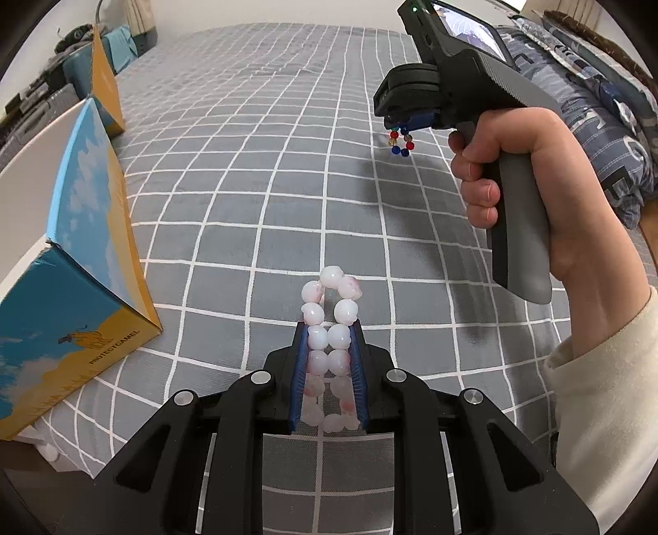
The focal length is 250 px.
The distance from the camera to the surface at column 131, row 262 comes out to 15.2 cm.
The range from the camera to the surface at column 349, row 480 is 11.1 cm.
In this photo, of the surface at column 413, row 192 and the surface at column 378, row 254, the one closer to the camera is the surface at column 378, row 254.
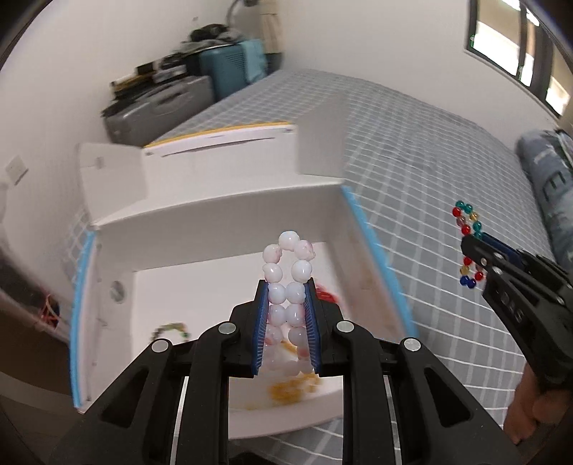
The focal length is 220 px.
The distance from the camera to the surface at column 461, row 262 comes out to 32.4 cm.
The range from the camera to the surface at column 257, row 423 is 18.9 cm.
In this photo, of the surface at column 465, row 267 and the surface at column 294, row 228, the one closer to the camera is the surface at column 465, row 267.
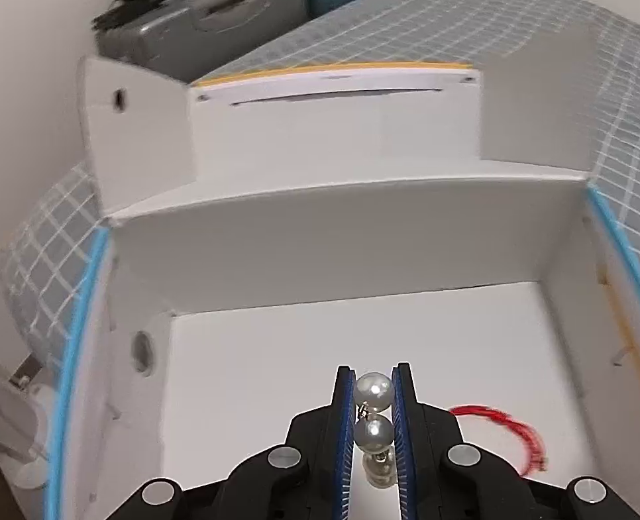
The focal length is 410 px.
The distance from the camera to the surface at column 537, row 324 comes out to 29.8 cm.
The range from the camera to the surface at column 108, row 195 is 25.4 cm.
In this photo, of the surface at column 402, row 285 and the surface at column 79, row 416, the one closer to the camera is the surface at column 79, row 416.
